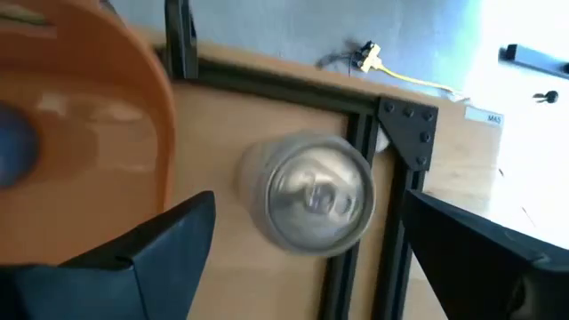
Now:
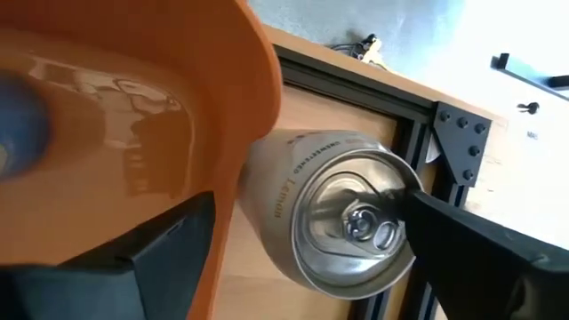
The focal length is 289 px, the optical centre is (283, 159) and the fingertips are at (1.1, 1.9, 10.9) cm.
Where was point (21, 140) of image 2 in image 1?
[12, 157]
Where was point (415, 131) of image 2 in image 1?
[361, 122]
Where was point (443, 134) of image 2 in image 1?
[389, 124]
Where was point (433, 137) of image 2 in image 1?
[380, 127]
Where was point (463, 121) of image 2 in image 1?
[408, 110]
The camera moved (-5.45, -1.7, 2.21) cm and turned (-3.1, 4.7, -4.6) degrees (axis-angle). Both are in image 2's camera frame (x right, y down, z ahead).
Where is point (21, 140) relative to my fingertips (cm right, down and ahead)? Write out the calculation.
Match in image 1: (12, 157)
Lens distortion: small
With the camera's turn undone = (12, 157) rotated by (3.1, -4.7, 4.6) degrees = (-36, 116)
Disparity in x = -36 - 21 = -57 px
Pixels from centre = -36 - 283 = -319 px
Depth = (focal length × move right - pixels from centre × move ahead) / disparity = (289 × (-5.45) - (-319) × 2.21) / (-57) = (-1575.05 - (-704.99)) / (-57) = -870.06 / (-57) = 15.3 cm
Right of the camera ≈ -14.1 cm
Down from the camera ≈ -1.0 cm
Offset = (right, down, depth) - fingertips = (-14.1, -1.0, 15.3) - (1.1, 1.9, 10.9) = (-15.2, -2.9, 4.4) cm
Between the fingers? no
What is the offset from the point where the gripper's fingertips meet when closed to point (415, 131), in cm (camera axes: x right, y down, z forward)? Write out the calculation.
Match in image 1: (361, 122)
Lens distortion: small
With the camera's turn undone = (361, 122) rotated by (3.1, -4.7, 4.6) degrees = (340, 112)
Disparity in x = 340 - 415 = -75 px
Pixels from centre = 340 - 283 = 57 px
Depth = (focal length × move right - pixels from centre × move ahead) / disparity = (289 × (-5.45) - 57 × 2.21) / (-75) = (-1575.05 - 125.97) / (-75) = -1701.02 / (-75) = 22.7 cm
Right of the camera = (x - centre x) × depth / focal length = (415 - 283) × 22.7 / 289 = 10.4 cm
Down from the camera = (y - centre y) × depth / focal length = (131 - 159) × 22.7 / 289 = -2.2 cm
Offset = (right, down, depth) - fingertips = (10.4, -2.2, 22.7) - (1.1, 1.9, 10.9) = (9.3, -4.1, 11.8) cm
Between the fingers? no
